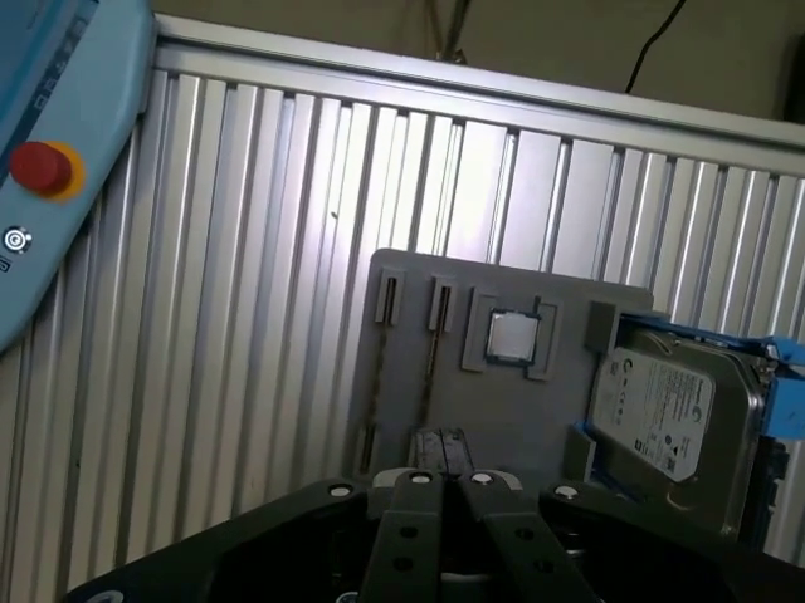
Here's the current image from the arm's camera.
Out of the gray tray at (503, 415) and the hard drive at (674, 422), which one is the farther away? The more distant is the gray tray.
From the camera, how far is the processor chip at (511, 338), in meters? It's 0.344 m away.
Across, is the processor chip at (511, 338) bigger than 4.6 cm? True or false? False
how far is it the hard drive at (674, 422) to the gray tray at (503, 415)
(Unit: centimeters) Close to 12.2 cm.
